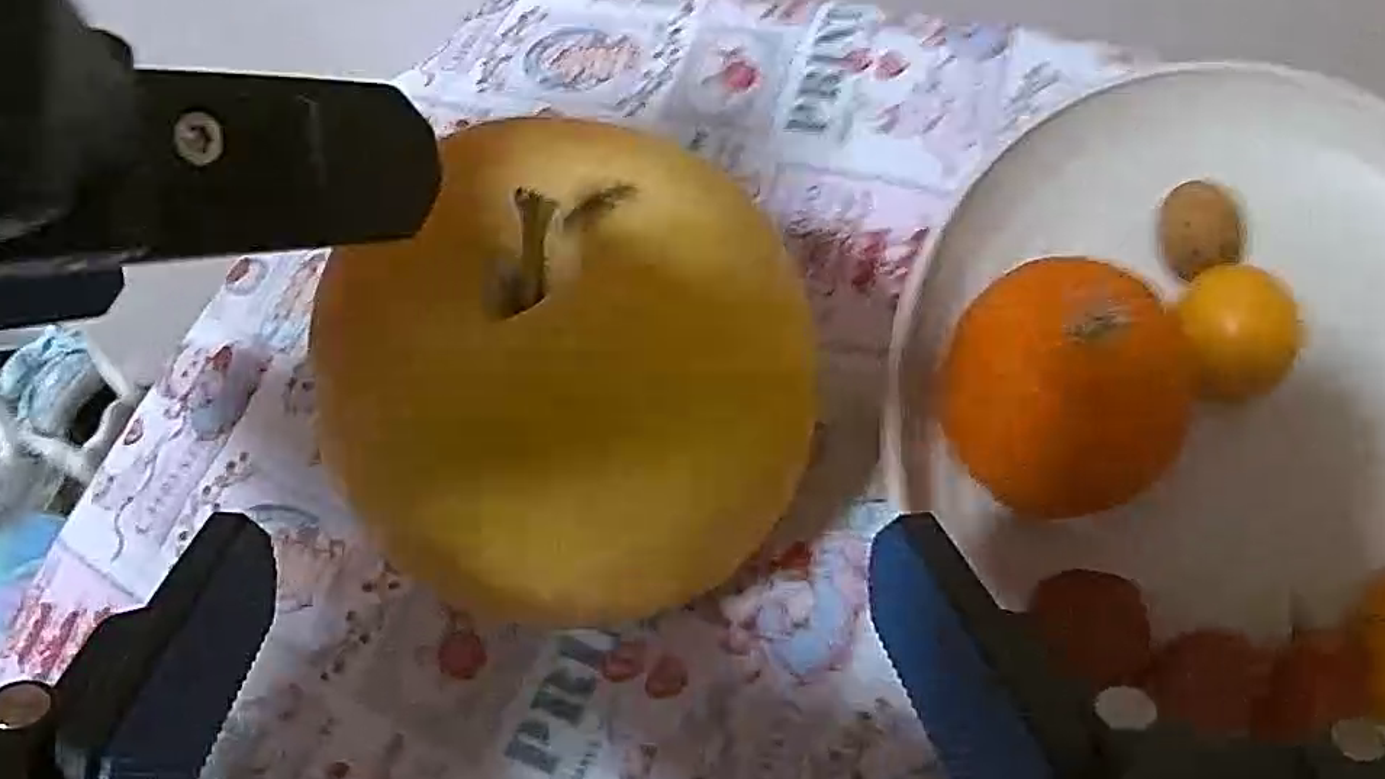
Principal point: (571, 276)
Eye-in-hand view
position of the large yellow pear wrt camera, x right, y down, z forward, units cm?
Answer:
(-0.2, 1.5, 12.8)
